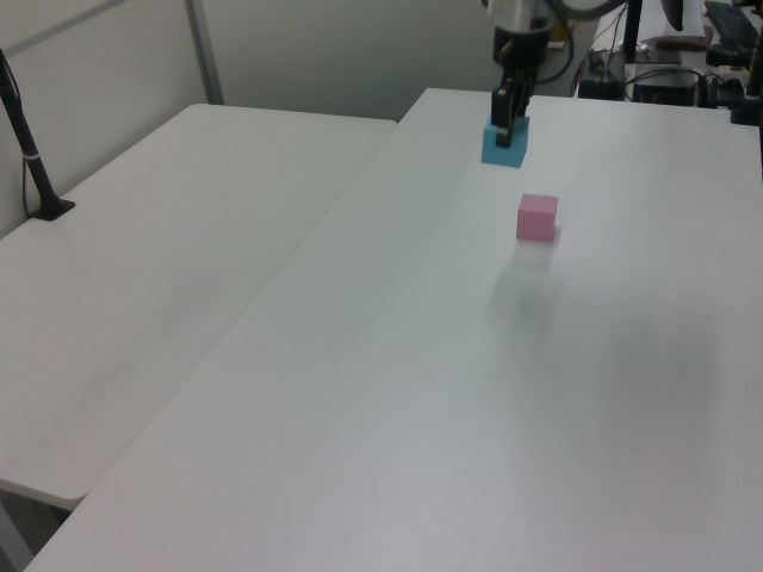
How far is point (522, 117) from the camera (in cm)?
112.5
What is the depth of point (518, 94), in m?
1.050
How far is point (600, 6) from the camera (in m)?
0.838
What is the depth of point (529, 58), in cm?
100.3
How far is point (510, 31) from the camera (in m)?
0.990
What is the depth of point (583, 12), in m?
0.848
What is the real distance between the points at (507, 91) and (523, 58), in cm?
4.8
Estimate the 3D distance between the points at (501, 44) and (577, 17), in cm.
15.8
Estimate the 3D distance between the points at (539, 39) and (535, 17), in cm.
3.8
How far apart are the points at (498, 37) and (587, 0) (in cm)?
18.7
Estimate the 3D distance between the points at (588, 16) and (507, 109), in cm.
19.3
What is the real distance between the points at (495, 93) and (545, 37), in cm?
9.9
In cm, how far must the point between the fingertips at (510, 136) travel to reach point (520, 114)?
3.7
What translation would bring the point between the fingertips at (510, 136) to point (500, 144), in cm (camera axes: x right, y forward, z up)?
-2.1, -3.0, -1.9
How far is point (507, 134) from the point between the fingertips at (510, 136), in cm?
4.8
